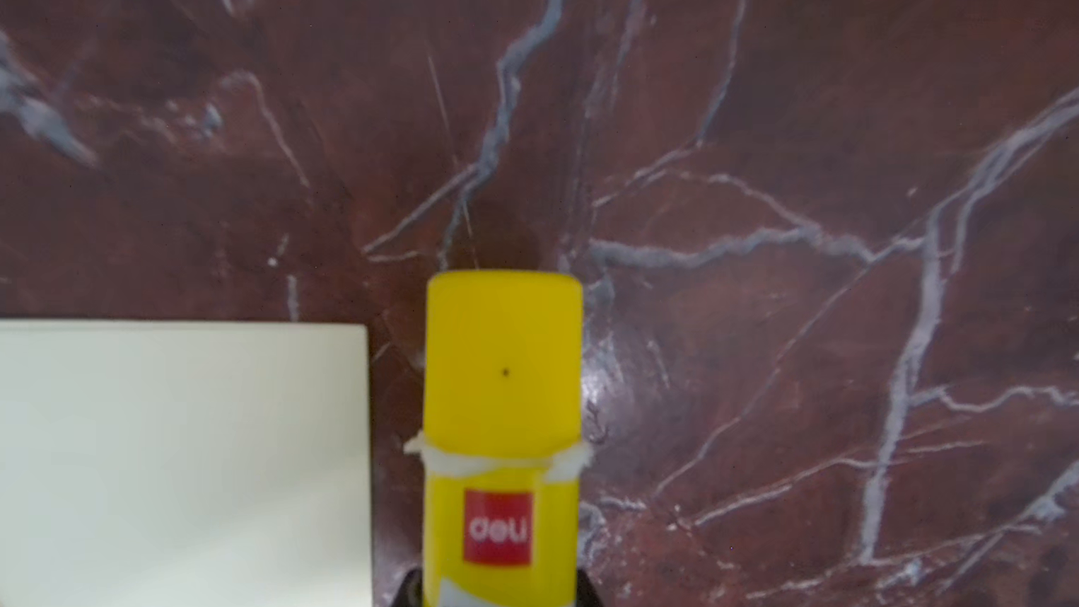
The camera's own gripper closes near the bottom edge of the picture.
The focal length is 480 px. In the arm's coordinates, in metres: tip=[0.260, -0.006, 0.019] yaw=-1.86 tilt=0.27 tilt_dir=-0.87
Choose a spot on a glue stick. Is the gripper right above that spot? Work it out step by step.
Glue stick: at (500, 463)
Where the gripper would land: (495, 593)
Error right in the picture ≈ -0.003 m
Error up in the picture ≈ 0.038 m
Picture right, in the arm's axes = (cos(yaw), sin(yaw)) = (cos(-1.86), sin(-1.86)) = (-0.285, -0.958)
Picture up, in the arm's axes = (-sin(yaw), cos(yaw)) = (0.958, -0.285)
Move = error right × picture right + error up × picture up = -0.003 × (-0.285, -0.958) + 0.038 × (0.958, -0.285) = (0.037, -0.008) m
New position = tip + move = (0.260, -0.006) + (0.037, -0.008) = (0.297, -0.014) m
Length of the move = √(0.037² + (-0.008)²) = 0.038 m
Lined up (within 0.02 m)? 0.038 ≥ 0.02, so no
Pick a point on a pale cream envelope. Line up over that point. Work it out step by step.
Pale cream envelope: at (119, 492)
Where the gripper would land: (495, 593)
Error right in the picture ≈ -0.072 m
Error up in the picture ≈ 0.020 m
Picture right, in the arm's axes = (cos(yaw), sin(yaw)) = (cos(-1.86), sin(-1.86)) = (-0.285, -0.958)
Picture up, in the arm's axes = (-sin(yaw), cos(yaw)) = (0.958, -0.285)
Move = error right × picture right + error up × picture up = -0.072 × (-0.285, -0.958) + 0.020 × (0.958, -0.285) = (0.040, 0.063) m
New position = tip + move = (0.260, -0.006) + (0.040, 0.063) = (0.300, 0.057) m
Length of the move = √(0.040² + 0.063²) = 0.075 m
Lined up to begin with (within 0.02 m)? 0.075 ≥ 0.02, so no
